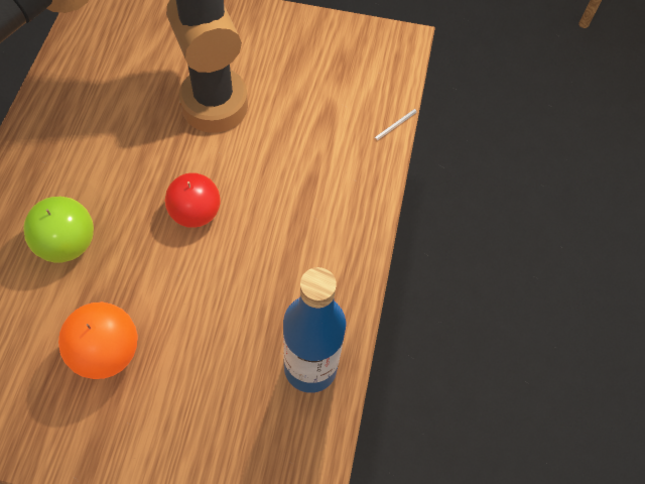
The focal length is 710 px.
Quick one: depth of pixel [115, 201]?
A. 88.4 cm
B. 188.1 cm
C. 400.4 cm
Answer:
A.
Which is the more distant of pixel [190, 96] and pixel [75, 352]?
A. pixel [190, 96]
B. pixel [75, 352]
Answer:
A.
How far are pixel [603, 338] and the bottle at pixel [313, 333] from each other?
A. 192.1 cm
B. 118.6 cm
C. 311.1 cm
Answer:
B.
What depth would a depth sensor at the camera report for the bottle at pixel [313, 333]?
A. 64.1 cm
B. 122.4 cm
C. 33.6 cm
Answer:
A.
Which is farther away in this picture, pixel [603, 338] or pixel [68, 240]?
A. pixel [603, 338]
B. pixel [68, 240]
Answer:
A.
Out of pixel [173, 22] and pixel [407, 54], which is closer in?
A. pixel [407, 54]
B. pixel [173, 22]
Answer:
B.
